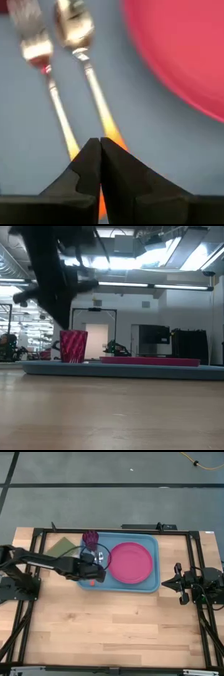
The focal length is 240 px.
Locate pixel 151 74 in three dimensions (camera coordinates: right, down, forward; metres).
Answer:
(0.038, -0.037, 0.240)

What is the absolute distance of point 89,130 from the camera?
216 millimetres

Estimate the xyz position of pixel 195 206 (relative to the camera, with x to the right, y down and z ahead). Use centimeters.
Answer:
(1.2, 1.4, 3.8)

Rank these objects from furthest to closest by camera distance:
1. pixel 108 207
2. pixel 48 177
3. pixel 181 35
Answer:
pixel 181 35 → pixel 48 177 → pixel 108 207

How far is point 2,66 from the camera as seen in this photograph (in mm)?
211

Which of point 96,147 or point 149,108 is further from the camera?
point 149,108

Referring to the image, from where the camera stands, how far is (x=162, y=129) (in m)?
0.23

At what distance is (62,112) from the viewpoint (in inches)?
8.36

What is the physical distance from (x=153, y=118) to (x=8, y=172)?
14.1 cm

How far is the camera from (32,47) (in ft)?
0.72

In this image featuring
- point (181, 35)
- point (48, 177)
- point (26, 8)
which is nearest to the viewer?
point (48, 177)

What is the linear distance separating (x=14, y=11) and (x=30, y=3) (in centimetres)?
2.0

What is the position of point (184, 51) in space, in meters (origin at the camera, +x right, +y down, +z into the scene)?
(0.071, -0.061, 0.247)

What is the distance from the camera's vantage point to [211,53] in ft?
0.83

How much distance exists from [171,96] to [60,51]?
117 mm

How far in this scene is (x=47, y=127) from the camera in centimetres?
20.9

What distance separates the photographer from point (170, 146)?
0.23 metres

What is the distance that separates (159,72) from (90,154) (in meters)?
0.14

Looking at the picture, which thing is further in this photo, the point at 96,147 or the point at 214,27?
the point at 214,27

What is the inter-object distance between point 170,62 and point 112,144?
0.16 metres

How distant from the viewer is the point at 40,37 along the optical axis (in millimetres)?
225

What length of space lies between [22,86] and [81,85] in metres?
0.06

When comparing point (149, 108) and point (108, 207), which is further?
point (149, 108)
